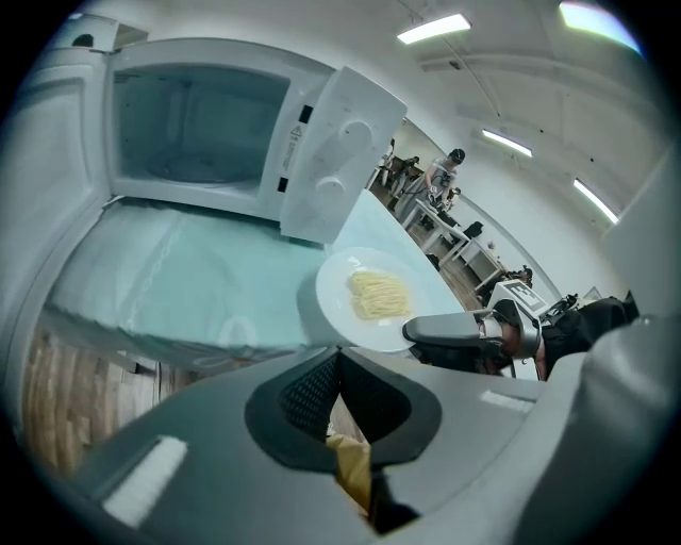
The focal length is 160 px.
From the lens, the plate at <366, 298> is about 19 centimetres away.
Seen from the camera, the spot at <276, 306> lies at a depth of 18 centimetres.
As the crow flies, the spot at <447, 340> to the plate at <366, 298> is 10 centimetres.
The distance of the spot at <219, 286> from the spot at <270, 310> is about 7 centimetres.
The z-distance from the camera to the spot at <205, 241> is 19 centimetres.
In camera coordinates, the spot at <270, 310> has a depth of 17 centimetres.
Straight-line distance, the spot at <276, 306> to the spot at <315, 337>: 6 centimetres.
